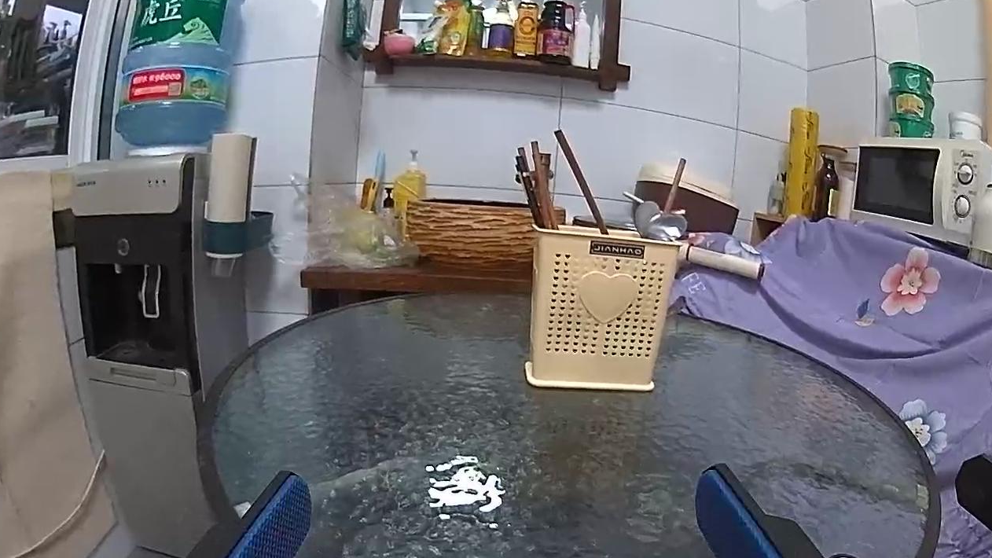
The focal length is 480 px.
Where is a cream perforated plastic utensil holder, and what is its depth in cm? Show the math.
Pixel: (599, 291)
Opposite edges: (532, 305), (666, 314)
Size in the image = √((666 - 532)² + (314 - 305)²) = 134 px
Real size ≈ 13.5 cm
Distance from the camera = focal length · real size / size in the image = 480 · 13.5 / 134 = 48.4 cm
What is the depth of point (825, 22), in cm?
112.1
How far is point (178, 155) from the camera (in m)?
0.681
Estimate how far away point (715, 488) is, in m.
0.100
